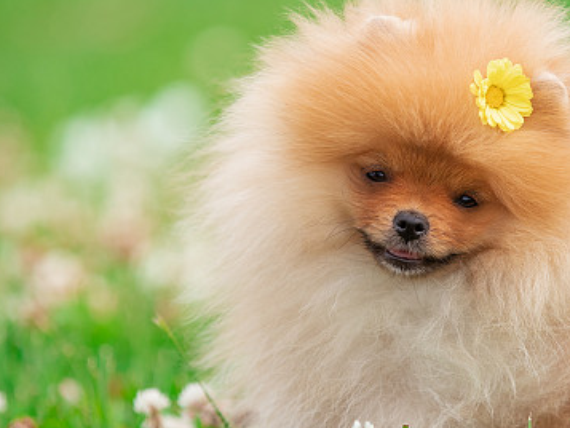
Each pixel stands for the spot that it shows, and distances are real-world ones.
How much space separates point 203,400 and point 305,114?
0.98m

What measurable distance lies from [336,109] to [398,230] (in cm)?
30

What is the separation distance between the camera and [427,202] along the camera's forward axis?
2376mm

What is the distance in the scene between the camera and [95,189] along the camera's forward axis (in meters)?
6.24

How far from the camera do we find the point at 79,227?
5.53 meters

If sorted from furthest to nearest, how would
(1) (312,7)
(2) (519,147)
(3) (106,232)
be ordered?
1. (3) (106,232)
2. (1) (312,7)
3. (2) (519,147)

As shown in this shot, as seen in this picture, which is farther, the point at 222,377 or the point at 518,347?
the point at 222,377

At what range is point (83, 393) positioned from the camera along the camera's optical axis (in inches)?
141

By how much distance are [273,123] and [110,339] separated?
6.22 feet

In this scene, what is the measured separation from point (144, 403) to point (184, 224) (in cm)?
48

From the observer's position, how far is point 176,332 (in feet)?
13.8

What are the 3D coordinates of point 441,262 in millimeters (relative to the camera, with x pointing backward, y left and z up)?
(-2436, -342, -107)

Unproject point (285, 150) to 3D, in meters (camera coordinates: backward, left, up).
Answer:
(-2.57, 0.00, 0.14)

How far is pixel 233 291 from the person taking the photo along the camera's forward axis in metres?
2.75

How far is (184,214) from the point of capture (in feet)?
10.1

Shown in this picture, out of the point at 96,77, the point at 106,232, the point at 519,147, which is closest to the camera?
the point at 519,147

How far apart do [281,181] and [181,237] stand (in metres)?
0.66

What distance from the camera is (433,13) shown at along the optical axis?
2553 mm

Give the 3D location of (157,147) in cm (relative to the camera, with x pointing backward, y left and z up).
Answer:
(-628, 70, 37)

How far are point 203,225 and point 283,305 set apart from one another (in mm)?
360

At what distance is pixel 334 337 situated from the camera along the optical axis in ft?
8.38

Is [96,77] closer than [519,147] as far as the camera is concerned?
No

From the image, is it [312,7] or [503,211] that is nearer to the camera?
[503,211]
